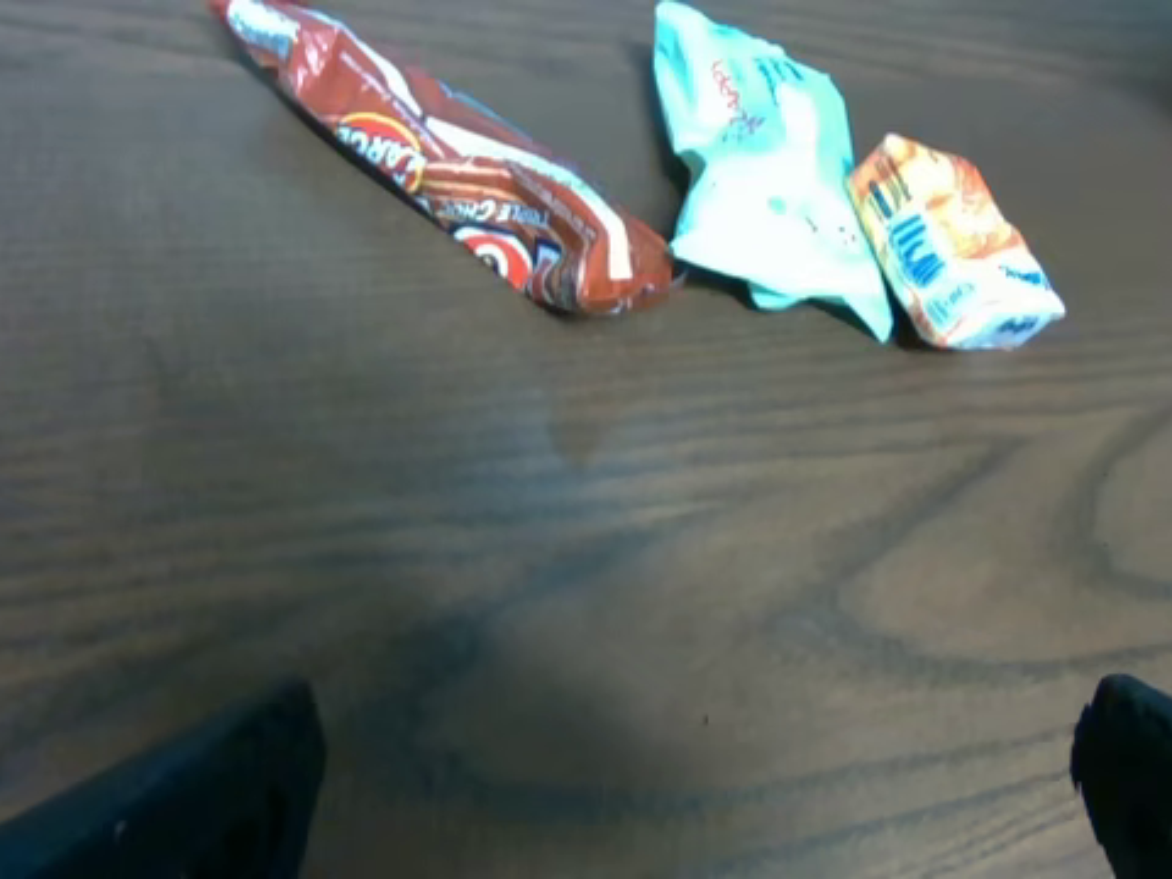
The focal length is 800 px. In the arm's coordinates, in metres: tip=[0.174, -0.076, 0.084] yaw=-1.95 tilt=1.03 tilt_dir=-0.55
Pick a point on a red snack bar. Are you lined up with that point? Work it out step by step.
Red snack bar: at (577, 255)
Where the gripper would land, going straight down: (568, 814)
Gap right in the image: about -0.014 m
Gap up in the image: about 0.136 m
Image right, in the arm's axes = (cos(yaw), sin(yaw)) = (cos(-1.95), sin(-1.95)) = (-0.370, -0.929)
Image up, in the arm's axes = (-sin(yaw), cos(yaw)) = (0.929, -0.370)
Move = gap right * image right + gap up * image up = -0.014 * (-0.370, -0.929) + 0.136 * (0.929, -0.370) = (0.132, -0.037) m
Goal = tip + move = (0.174, -0.076) + (0.132, -0.037) = (0.306, -0.113) m
Distance to move = sqrt(0.132^2 + (-0.037)^2) = 0.137 m
Lined up (within 0.02 m)? 0.137 >= 0.02, so no
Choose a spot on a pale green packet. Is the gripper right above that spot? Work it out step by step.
Pale green packet: at (750, 106)
Where the gripper would land, going straight down: (568, 814)
Gap right in the image: about 0.038 m
Gap up in the image: about 0.216 m
Image right, in the arm's axes = (cos(yaw), sin(yaw)) = (cos(-1.95), sin(-1.95)) = (-0.370, -0.929)
Image up, in the arm's axes = (-sin(yaw), cos(yaw)) = (0.929, -0.370)
Move = gap right * image right + gap up * image up = 0.038 * (-0.370, -0.929) + 0.216 * (0.929, -0.370) = (0.187, -0.115) m
Goal = tip + move = (0.174, -0.076) + (0.187, -0.115) = (0.361, -0.191) m
Distance to move = sqrt(0.187^2 + (-0.115)^2) = 0.220 m
Lined up (within 0.02 m)? 0.220 >= 0.02, so no
